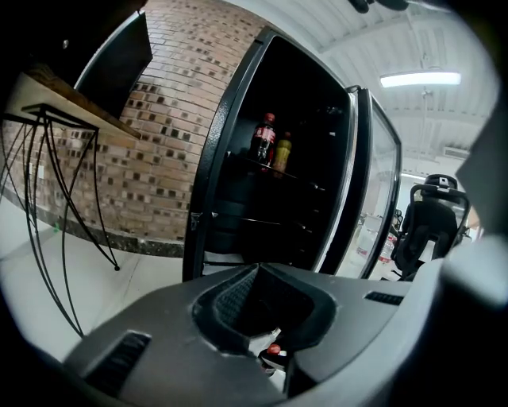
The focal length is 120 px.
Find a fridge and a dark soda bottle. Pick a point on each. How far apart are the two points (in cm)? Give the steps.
Fridge: pixel (300, 216), depth: about 42.5 cm
Dark soda bottle: pixel (263, 139), depth: about 30.2 cm
Offset across the image: about 26.5 cm
Depth offset = 42.5 - 30.2 = 12.3 cm
Distance = sqrt(offset across the image^2 + depth offset^2) = sqrt(26.5^2 + 12.3^2) = 29.2 cm
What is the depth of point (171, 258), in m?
0.678
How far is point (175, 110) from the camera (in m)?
0.554
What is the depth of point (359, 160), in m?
0.283
